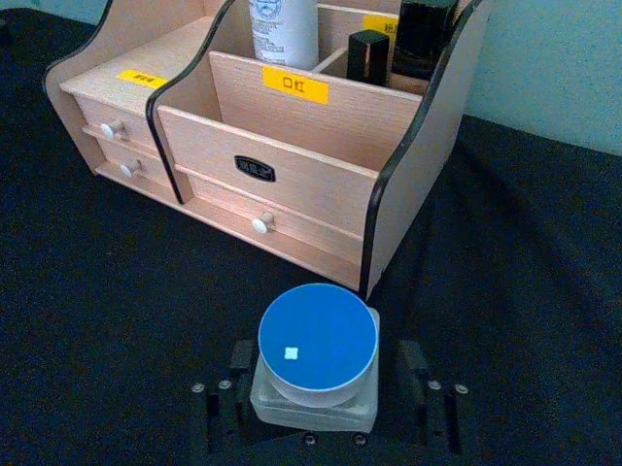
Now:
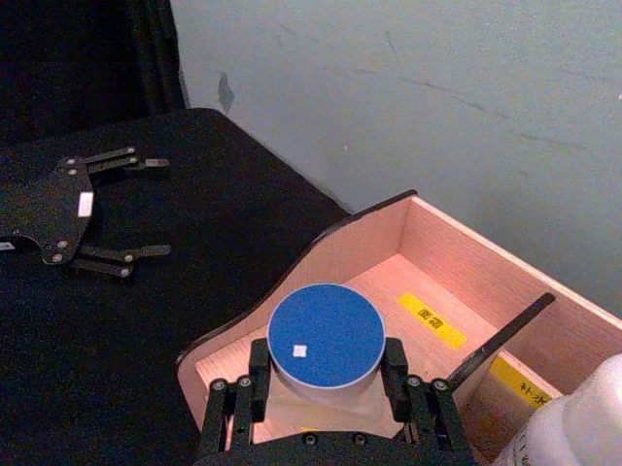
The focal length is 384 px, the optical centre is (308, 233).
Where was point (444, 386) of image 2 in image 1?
on the gripper
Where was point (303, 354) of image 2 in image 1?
moved
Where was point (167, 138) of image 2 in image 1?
out of view
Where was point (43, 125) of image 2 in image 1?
out of view
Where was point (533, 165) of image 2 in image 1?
out of view
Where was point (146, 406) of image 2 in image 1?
[41, 178]
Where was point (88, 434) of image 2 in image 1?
out of view
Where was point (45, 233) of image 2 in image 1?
out of view
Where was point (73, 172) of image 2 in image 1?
out of view
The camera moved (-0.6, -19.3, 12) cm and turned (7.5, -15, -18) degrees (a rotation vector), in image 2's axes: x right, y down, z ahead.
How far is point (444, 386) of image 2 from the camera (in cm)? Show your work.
In image 1: it moves with the camera, so can't triangulate
Depth ≈ 13.4 cm
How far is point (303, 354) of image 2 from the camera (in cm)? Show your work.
In image 1: it moved, so can't triangulate
Depth ≈ 14.5 cm
